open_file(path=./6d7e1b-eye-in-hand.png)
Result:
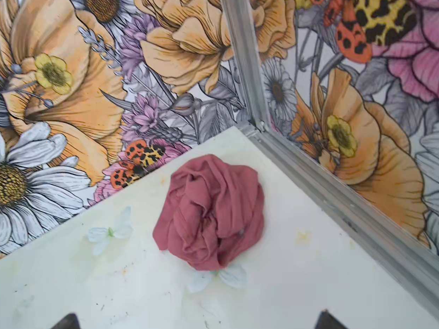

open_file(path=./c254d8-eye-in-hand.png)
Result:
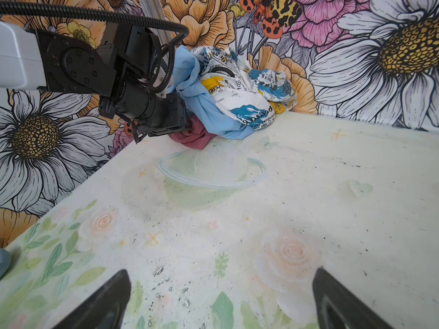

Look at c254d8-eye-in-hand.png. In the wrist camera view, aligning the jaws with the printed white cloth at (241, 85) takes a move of 5.5 centimeters to the right and 6.5 centimeters up.
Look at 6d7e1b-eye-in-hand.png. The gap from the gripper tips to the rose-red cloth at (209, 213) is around 24.5 centimeters.
